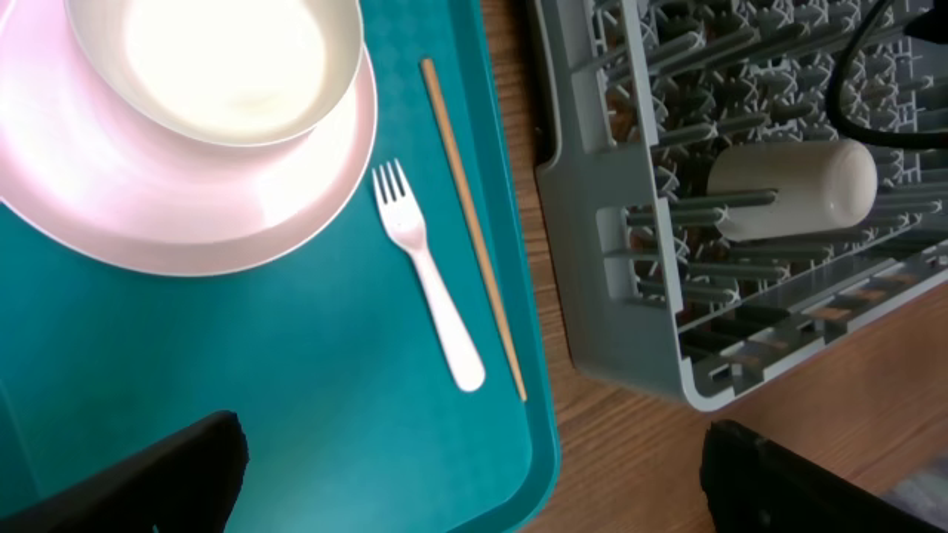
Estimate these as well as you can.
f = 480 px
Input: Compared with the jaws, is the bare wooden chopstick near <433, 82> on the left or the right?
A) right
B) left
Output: B
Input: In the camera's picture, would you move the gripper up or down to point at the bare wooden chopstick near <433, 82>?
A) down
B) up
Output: B
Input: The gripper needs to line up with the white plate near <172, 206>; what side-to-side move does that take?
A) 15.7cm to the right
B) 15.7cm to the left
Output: B
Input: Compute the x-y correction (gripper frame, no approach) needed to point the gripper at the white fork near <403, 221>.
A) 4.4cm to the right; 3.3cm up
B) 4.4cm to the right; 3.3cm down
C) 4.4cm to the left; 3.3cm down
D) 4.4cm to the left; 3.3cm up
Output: C
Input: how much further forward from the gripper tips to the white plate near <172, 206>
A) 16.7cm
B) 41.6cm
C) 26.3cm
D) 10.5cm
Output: A
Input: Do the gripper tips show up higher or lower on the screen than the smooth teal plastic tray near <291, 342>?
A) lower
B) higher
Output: A
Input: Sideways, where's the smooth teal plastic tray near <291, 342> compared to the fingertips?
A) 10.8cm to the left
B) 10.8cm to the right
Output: A
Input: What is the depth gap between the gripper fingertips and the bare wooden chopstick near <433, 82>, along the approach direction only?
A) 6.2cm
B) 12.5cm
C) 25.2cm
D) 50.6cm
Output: C
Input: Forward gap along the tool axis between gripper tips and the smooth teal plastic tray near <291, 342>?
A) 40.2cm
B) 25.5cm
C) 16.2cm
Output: C
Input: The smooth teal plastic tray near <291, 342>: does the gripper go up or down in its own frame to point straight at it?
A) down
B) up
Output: A
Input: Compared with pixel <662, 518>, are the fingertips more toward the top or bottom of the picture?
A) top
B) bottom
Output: A
